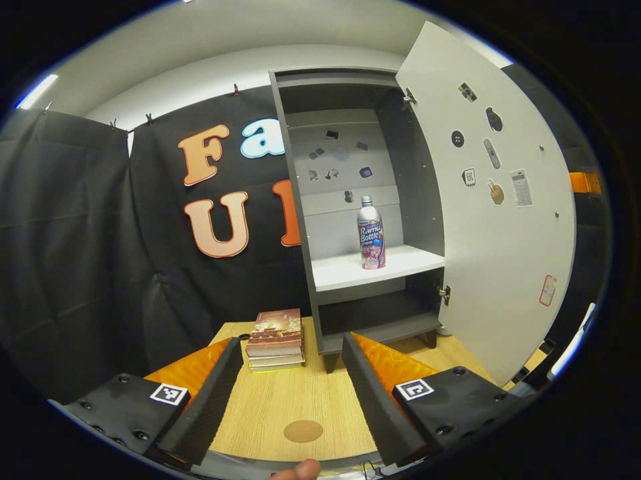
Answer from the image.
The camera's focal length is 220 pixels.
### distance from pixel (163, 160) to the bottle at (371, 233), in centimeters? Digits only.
105.7

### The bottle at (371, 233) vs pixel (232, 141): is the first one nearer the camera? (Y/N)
Y.

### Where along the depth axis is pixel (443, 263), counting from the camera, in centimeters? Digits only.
47.7

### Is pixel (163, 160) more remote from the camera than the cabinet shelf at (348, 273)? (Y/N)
Y.

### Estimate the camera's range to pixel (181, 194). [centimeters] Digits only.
85.0

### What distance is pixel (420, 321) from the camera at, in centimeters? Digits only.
52.2

